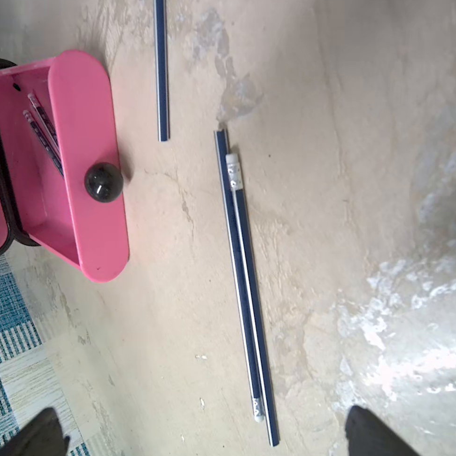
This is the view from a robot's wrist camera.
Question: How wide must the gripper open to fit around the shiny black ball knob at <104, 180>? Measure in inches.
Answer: Roughly 1.2 inches.

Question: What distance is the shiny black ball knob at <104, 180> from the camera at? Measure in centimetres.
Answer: Its depth is about 25.4 centimetres.

